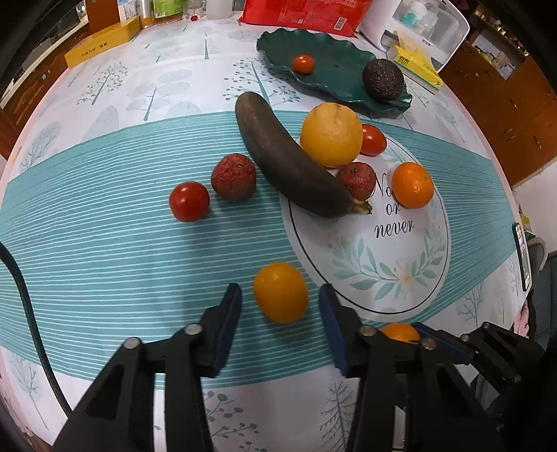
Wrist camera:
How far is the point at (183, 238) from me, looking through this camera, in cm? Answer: It's roughly 13.8 centimeters from the lens.
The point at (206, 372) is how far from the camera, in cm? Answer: The point at (206, 372) sits about 6.5 centimeters away.
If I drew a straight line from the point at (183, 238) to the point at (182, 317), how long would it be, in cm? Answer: roughly 5.4 centimeters
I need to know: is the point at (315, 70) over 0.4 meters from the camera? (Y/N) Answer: N
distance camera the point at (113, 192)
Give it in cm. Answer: 13.7 centimeters or so.
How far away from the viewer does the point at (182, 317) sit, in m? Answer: Its depth is about 0.123 meters.
